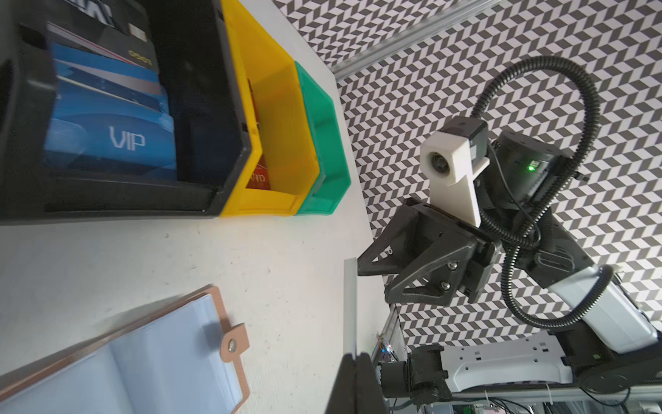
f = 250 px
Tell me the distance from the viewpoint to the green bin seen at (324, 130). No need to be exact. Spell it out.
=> Forty-five centimetres.
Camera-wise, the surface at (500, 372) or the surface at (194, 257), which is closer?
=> The surface at (194, 257).
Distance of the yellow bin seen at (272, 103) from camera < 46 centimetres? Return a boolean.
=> True
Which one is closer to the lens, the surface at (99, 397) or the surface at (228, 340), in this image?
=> The surface at (99, 397).
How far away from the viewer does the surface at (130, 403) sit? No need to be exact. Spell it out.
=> Sixteen centimetres.
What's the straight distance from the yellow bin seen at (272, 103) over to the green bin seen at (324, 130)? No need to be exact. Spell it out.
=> Thirteen centimetres.
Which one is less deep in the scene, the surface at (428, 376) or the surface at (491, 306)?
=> The surface at (428, 376).
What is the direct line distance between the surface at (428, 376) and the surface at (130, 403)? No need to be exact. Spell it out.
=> Forty-four centimetres.
